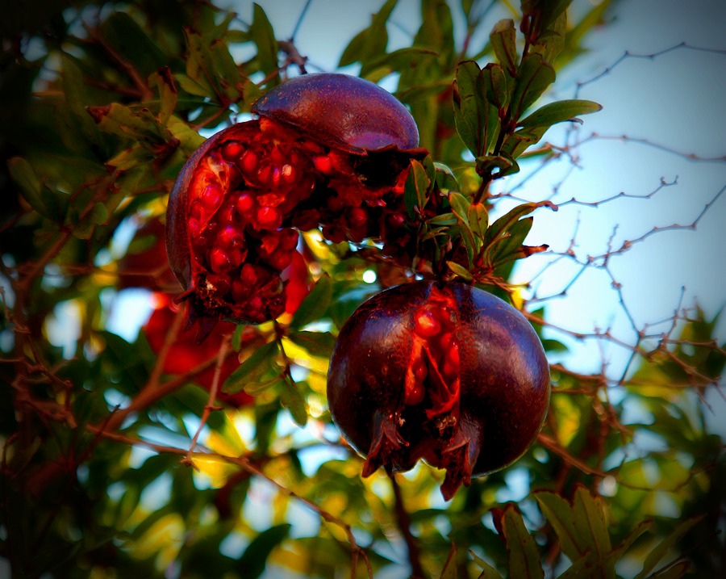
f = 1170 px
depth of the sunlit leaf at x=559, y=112 The sunlit leaf at x=559, y=112 is at a depth of 0.439 meters.
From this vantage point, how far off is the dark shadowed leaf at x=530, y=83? The dark shadowed leaf at x=530, y=83 lies at roughly 0.431 meters from the camera.
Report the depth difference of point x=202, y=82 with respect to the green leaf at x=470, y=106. The depth of point x=202, y=82 exceeds that of the green leaf at x=470, y=106 by 0.096 meters.
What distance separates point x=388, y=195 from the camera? The estimated depth of point x=388, y=195 from the camera is 0.479 meters.
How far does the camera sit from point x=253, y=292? From where the picture was taken, point x=253, y=292 is about 0.473 meters away.
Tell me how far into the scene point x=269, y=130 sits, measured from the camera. Point x=269, y=130 has a depth from the camera of 0.472 meters.
